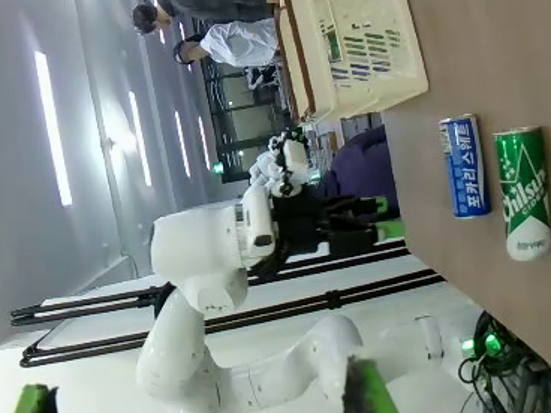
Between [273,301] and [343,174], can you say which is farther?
[343,174]

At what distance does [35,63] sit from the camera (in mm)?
3266

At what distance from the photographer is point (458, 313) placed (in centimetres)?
113.1

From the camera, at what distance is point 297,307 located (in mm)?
1772

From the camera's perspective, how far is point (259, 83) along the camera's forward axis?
6.581m

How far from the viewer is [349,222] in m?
0.726

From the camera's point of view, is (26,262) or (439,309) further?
(26,262)

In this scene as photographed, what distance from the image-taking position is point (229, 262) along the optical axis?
71.3cm

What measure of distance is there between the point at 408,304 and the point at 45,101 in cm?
275.8

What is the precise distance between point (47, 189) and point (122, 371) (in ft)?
5.646

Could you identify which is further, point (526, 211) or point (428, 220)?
point (428, 220)

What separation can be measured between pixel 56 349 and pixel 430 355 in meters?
1.402

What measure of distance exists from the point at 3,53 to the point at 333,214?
290.6cm

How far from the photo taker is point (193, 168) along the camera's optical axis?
6.518 metres

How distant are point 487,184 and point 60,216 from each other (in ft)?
10.059

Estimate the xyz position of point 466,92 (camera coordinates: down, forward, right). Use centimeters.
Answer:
(-16.1, 71.3, 27.1)

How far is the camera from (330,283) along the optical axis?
1805 millimetres

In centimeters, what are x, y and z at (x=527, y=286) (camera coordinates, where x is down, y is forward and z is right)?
(9.5, 61.6, 31.8)

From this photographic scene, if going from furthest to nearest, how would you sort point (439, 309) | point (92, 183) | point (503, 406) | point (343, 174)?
point (92, 183), point (343, 174), point (439, 309), point (503, 406)

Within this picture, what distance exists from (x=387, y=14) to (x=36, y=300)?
103.05 inches

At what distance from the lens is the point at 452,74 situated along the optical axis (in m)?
0.749

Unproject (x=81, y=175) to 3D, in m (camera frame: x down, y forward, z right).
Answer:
(-0.229, 3.657, -1.379)

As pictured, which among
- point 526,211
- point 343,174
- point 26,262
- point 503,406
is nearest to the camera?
point 526,211
